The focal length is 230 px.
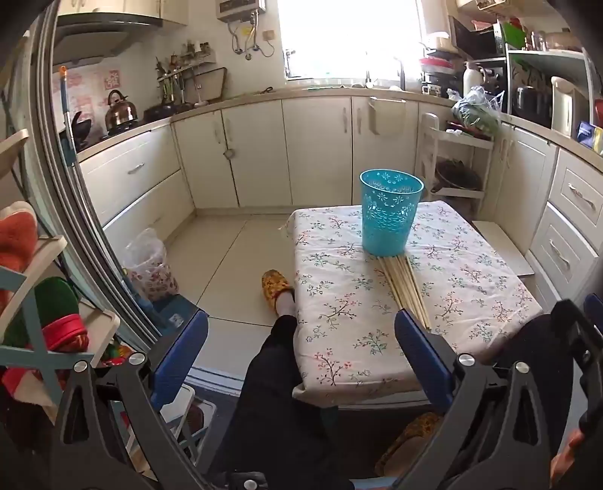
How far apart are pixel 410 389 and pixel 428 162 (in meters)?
1.073

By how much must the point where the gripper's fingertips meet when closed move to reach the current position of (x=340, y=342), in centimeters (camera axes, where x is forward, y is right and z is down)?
(19.2, 6.0, 11.0)

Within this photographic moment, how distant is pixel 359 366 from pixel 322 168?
116.4cm

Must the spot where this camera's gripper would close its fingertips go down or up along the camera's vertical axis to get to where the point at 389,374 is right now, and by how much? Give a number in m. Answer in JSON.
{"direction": "down", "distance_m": 0.144}

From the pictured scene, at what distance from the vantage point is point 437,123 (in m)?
0.806

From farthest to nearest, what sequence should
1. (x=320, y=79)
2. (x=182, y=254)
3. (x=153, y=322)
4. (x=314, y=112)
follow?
(x=320, y=79)
(x=182, y=254)
(x=314, y=112)
(x=153, y=322)

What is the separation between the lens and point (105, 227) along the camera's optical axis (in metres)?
0.812

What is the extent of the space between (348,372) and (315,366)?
0.154 feet

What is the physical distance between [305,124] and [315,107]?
113mm

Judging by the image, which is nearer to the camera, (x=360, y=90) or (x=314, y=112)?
(x=360, y=90)

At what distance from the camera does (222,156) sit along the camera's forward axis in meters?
1.308

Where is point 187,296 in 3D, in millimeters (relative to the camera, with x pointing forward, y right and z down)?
(996, -534, 243)

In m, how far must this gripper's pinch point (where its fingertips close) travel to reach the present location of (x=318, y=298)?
0.276

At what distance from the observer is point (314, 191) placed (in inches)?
54.26

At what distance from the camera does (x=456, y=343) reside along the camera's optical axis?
281mm

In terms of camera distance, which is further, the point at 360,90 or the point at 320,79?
the point at 320,79

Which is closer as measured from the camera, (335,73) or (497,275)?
(497,275)

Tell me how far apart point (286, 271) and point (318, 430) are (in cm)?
85.1

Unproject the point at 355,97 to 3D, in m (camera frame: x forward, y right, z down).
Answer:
(1.005, 0.286, -0.761)

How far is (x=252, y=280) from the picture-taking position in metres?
1.057

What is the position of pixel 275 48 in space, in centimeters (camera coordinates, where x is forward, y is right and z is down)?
(125.1, -18.2, -145.5)

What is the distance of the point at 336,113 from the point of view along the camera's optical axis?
107.3cm

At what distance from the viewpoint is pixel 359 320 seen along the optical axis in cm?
35.4

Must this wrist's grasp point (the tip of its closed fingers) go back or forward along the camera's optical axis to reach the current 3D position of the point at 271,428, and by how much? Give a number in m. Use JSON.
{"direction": "forward", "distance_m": 0.103}

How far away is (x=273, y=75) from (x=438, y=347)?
6.153 feet

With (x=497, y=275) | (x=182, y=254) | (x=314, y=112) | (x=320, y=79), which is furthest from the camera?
(x=320, y=79)

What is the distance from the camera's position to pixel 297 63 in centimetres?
135.5
